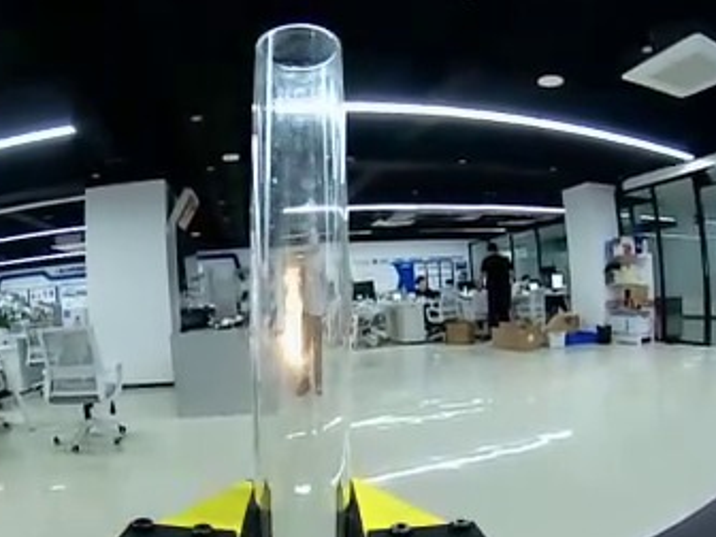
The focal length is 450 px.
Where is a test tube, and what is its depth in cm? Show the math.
Location: (299, 316)
Endpoints: (254, 389), (348, 389)
Apparent size = 348 - 254 = 94 px
True size: about 2.0 cm
Distance from the camera = focal length * true size / apparent size = 450 * 2.0 / 94 = 9.6 cm
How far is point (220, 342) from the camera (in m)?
3.703
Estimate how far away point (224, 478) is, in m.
2.372
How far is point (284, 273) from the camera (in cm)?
9.4
